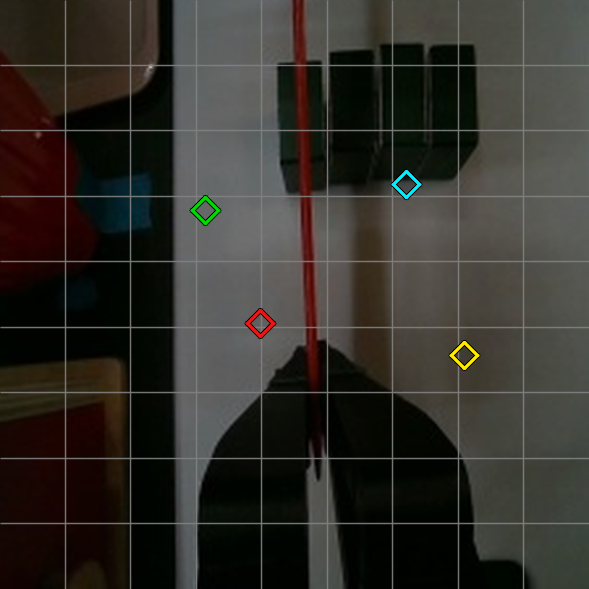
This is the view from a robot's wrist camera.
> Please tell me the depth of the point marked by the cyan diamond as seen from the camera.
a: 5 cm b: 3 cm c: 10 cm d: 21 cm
d
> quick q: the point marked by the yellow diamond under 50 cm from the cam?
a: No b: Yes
b
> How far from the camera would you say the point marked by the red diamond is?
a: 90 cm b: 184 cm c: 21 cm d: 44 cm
c
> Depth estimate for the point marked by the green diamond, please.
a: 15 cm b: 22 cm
b
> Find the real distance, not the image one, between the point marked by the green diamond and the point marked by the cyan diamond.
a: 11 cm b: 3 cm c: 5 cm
a
